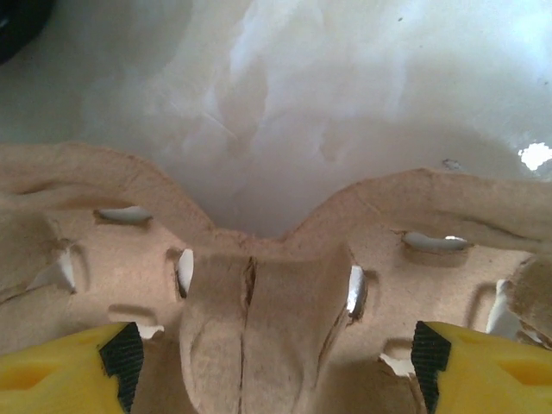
The surface at [414, 266] lies at roughly 104 mm from the camera.
The straight-line distance between the surface at [122, 141] and the surface at [414, 266] is 103 mm.
The estimated depth of the surface at [366, 82] from the camera is 96 mm.
The surface at [491, 62] and the surface at [366, 82] are 33 mm apart.
The range from the camera to the surface at [491, 62] is 90 mm.
The range from the camera to the surface at [122, 141] is 113 mm.
